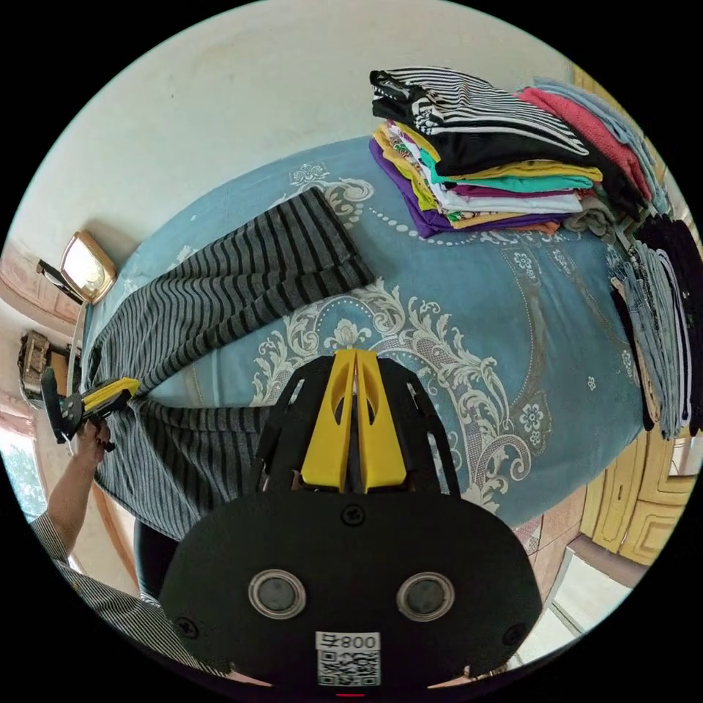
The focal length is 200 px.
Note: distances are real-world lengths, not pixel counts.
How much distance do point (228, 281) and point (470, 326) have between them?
409mm

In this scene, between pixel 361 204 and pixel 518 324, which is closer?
pixel 518 324

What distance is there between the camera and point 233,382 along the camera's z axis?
305mm

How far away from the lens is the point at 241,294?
31.5 cm

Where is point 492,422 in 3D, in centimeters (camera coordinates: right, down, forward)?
(18.8, 8.7, 23.6)

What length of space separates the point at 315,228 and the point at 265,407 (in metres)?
0.324

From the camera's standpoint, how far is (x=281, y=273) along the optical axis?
0.302m

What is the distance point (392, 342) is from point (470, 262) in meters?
0.199

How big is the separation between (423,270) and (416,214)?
0.124 m

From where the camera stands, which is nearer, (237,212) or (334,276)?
(334,276)

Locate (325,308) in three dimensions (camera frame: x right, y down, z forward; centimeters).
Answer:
(-4.6, -7.6, 30.7)

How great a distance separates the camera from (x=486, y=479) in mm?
213

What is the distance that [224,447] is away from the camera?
268 millimetres

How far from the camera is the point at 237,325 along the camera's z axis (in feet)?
1.016

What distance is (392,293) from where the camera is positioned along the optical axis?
0.299m

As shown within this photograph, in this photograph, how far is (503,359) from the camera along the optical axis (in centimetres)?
25.1

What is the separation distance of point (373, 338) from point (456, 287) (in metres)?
0.156

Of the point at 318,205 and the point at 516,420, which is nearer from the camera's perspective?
the point at 516,420

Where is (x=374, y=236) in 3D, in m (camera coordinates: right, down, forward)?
(0.035, -0.219, 0.331)

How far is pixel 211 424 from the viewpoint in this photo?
0.277 metres

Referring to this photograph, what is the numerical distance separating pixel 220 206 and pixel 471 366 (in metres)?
0.759
